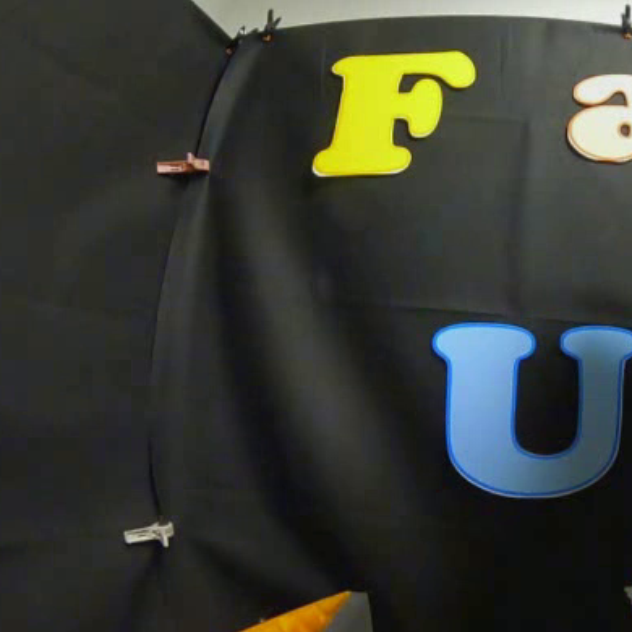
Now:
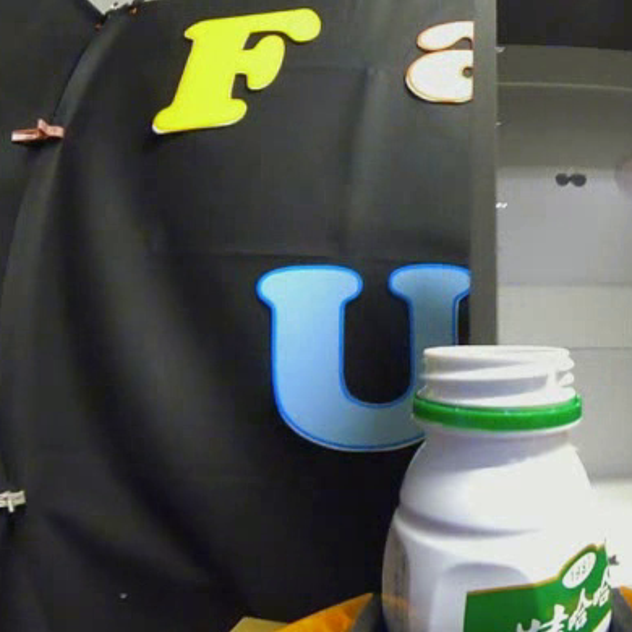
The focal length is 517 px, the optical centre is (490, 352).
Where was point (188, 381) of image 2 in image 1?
[358, 426]
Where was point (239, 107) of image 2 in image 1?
[403, 155]
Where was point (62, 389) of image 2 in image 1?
[215, 426]
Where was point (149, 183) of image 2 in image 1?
[311, 227]
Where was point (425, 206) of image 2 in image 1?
[594, 268]
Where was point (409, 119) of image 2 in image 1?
[573, 176]
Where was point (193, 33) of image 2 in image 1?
[342, 69]
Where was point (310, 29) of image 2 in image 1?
[465, 75]
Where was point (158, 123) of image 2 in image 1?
[317, 166]
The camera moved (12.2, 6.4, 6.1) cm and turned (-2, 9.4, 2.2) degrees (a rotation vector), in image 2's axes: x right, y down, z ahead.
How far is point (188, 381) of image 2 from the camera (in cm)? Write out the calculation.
Match in image 1: (358, 426)
Lens distortion: too large to triangulate
Depth ≈ 67.1 cm
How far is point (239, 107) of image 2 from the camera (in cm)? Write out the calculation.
Match in image 1: (403, 155)
Lens distortion: too large to triangulate
Depth ≈ 69.0 cm
